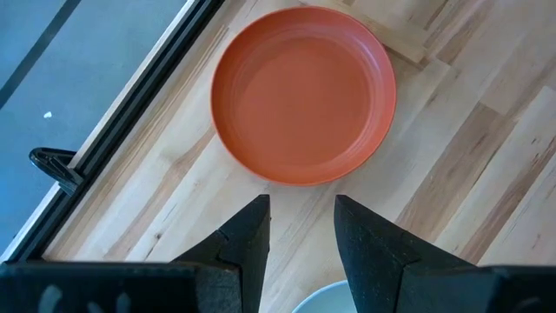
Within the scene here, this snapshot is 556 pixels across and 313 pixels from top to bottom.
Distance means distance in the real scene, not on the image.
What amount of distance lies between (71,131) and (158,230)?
4.453ft

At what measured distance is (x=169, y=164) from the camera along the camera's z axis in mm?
345

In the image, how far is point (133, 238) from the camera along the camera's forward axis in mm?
340

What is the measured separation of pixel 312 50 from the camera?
32.6 centimetres

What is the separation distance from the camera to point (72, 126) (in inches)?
53.50

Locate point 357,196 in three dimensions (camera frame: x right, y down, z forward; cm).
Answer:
(8.6, 4.1, 31.0)

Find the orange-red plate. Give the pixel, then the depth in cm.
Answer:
(304,90), 32.4 cm

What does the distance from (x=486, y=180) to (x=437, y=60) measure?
0.141m

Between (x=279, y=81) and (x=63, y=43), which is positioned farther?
(x=63, y=43)

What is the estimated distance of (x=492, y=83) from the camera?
304mm

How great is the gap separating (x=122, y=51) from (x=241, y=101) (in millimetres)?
1345

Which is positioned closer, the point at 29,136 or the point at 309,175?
the point at 309,175

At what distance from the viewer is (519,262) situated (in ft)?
0.918

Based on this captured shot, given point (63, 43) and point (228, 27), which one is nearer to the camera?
point (228, 27)

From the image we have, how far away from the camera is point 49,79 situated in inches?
55.38

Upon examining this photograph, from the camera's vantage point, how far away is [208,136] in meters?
0.343

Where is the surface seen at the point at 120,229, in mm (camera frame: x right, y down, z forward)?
(-197, 86, 344)

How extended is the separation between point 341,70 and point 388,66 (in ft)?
0.169
